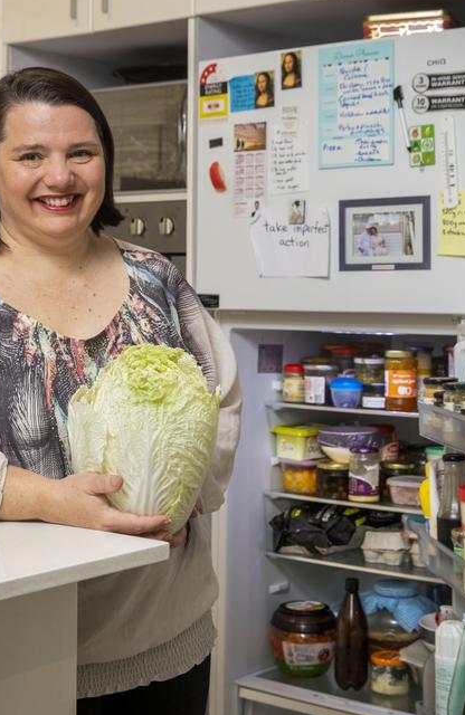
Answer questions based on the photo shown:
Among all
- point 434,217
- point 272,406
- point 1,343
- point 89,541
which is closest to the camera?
point 89,541

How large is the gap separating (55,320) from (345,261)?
51.6 inches

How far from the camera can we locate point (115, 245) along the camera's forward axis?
2.10 m

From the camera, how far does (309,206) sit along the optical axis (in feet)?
10.2

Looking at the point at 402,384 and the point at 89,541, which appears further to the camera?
the point at 402,384

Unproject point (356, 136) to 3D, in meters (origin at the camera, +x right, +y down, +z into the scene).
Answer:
(0.32, -0.57, 3.03)

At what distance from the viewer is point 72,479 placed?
166cm

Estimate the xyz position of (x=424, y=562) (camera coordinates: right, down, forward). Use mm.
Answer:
(494, 529, 3061)

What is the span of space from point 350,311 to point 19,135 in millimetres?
1340

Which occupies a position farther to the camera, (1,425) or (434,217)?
(434,217)

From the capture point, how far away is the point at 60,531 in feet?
5.28

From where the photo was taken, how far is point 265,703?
334cm

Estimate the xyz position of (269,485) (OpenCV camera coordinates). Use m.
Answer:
(0.11, 0.38, 3.46)

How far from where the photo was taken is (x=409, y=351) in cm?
324

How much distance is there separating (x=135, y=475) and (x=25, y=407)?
27 cm

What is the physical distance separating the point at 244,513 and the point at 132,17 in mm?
1472

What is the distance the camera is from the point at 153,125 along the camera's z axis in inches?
138

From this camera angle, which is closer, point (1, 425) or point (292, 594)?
point (1, 425)

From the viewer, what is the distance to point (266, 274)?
3197 millimetres

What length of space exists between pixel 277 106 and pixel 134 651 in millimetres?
1773

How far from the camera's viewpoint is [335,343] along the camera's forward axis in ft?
11.7

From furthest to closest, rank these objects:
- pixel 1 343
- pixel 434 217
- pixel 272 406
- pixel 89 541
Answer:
pixel 272 406
pixel 434 217
pixel 1 343
pixel 89 541

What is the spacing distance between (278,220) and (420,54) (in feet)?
1.88
